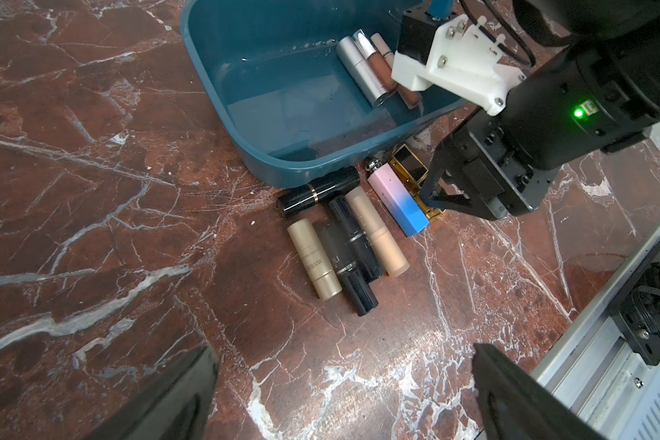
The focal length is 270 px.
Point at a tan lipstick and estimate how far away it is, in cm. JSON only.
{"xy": [377, 232], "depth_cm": 24.0}
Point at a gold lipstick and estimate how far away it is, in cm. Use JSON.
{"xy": [410, 165], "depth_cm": 27.5}
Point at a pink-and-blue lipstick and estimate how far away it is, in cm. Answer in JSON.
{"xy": [398, 201], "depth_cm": 25.3}
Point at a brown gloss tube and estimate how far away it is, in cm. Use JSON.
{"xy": [379, 61], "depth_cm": 29.9}
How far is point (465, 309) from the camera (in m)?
0.26
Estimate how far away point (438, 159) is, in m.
0.20
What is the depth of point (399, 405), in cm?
21.8
